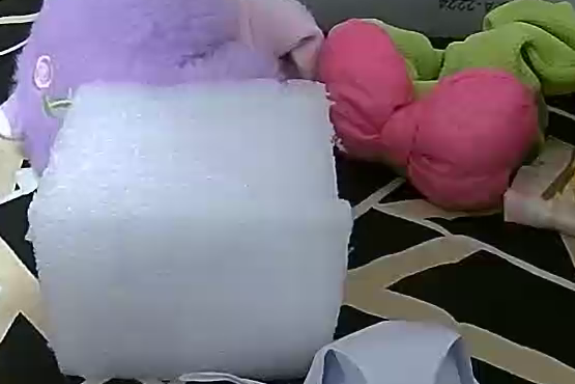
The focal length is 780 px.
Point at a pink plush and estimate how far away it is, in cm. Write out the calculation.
Location: (461, 136)
Endpoints: (323, 84), (524, 157)
Apparent span = √((524 − 323)² + (157 − 84)²) = 214 px
Real span ≈ 6.0 cm
Depth = focal length × real span / apparent span = 780 × 6.0 / 214 = 21.9 cm
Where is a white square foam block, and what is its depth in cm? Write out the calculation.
Location: (191, 221)
Endpoints: (29, 230), (349, 228)
Apparent span = √((349 − 29)² + (230 − 228)²) = 320 px
Real span ≈ 6.3 cm
Depth = focal length × real span / apparent span = 780 × 6.3 / 320 = 15.4 cm
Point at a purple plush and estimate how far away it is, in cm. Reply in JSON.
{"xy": [162, 19], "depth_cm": 19.9}
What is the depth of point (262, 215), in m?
0.15
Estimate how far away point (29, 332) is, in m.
0.19
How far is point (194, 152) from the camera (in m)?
0.16
